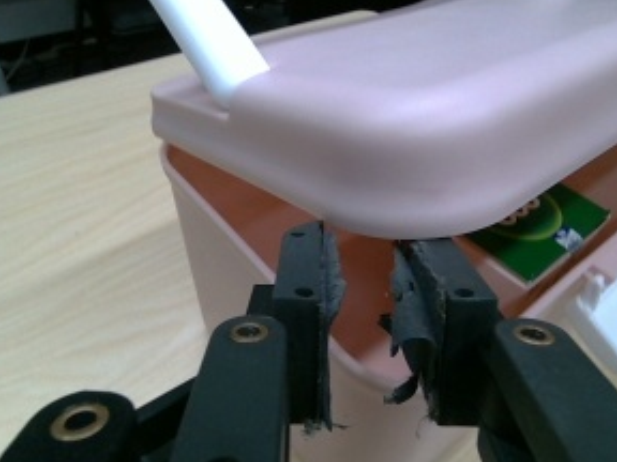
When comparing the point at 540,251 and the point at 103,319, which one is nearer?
the point at 540,251

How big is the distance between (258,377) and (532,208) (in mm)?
233

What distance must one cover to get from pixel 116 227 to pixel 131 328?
0.095m

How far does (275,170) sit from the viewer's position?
0.432 feet

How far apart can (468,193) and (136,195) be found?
329 millimetres

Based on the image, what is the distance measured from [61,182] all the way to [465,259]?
1.248 feet

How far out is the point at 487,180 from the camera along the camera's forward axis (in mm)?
98

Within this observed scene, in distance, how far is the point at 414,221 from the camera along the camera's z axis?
0.096m

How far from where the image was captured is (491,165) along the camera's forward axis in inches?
3.85

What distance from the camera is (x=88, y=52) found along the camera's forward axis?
184.9cm

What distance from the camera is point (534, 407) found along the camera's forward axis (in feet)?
0.184

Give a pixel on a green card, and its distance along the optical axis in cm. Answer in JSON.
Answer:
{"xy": [538, 234], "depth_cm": 23.6}

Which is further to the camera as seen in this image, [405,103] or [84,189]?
[84,189]

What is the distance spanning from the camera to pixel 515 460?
6.7 centimetres

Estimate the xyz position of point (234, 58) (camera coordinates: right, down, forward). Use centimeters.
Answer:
(-2.3, -5.5, 14.9)

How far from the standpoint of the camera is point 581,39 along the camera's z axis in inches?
5.42

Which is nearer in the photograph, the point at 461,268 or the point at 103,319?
the point at 461,268

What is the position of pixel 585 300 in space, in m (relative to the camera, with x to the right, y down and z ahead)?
(0.098, 0.025, 0.160)
